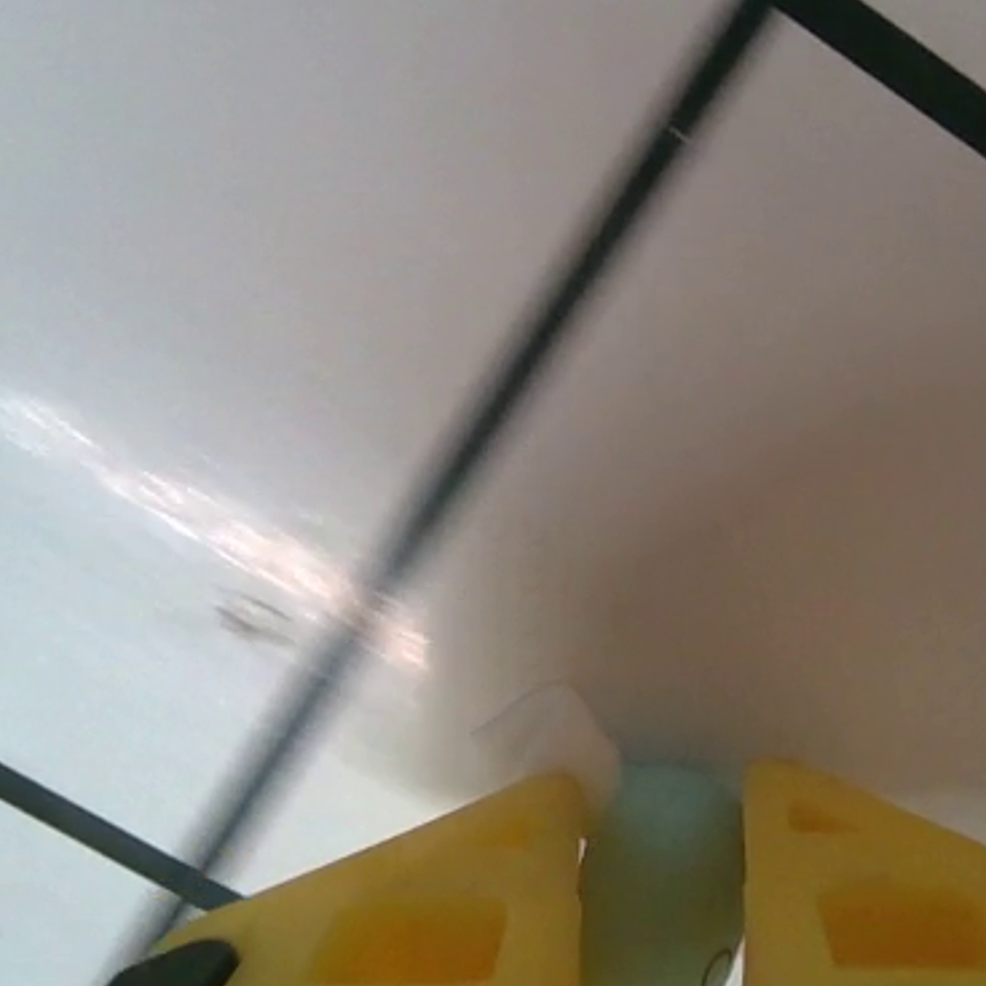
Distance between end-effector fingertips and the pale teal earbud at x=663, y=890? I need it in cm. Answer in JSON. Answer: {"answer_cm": 0.7}
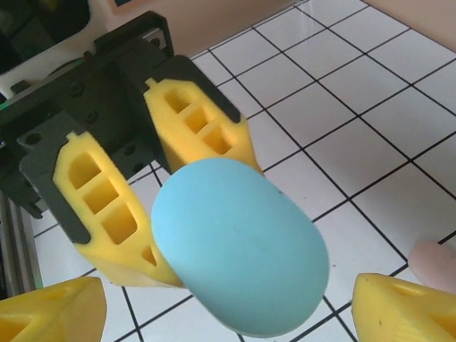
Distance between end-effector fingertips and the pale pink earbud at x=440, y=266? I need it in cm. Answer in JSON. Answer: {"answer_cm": 35.7}
